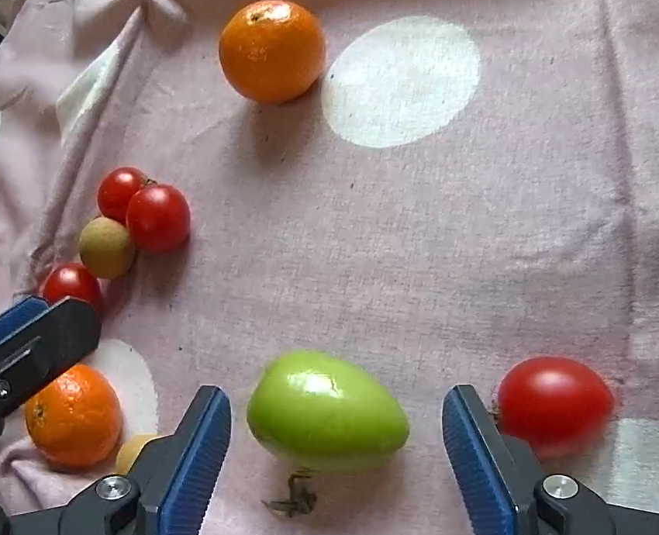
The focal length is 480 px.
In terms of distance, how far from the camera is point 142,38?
24.1 cm

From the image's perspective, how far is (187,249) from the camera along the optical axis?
20.0cm

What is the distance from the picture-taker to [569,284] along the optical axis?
0.419ft

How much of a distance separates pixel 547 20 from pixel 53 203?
239 millimetres

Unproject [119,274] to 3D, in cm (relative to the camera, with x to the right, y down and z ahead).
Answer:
(-9.6, 0.3, 20.3)

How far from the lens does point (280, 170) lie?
0.19 metres

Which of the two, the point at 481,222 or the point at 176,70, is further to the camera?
the point at 176,70

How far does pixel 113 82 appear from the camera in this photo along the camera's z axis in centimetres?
23.0

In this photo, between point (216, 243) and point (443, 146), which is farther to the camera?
point (216, 243)

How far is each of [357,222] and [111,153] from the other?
14.6 centimetres

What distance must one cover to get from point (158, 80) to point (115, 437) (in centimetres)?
19.0

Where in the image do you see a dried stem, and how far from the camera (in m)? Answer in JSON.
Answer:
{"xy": [292, 497], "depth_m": 0.145}

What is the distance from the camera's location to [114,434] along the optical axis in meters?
0.17

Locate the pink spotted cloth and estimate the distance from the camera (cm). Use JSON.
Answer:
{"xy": [498, 245], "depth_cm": 14.5}

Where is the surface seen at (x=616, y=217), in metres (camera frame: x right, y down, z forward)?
(0.084, -0.015, 0.122)

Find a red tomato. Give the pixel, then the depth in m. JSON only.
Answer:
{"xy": [554, 402], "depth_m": 0.105}

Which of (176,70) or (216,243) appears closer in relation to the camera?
(216,243)

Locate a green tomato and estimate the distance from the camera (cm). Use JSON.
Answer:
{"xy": [328, 411], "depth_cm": 12.0}

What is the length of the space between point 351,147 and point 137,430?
0.474 feet

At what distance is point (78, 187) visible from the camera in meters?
0.22

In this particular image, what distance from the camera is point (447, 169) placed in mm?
163
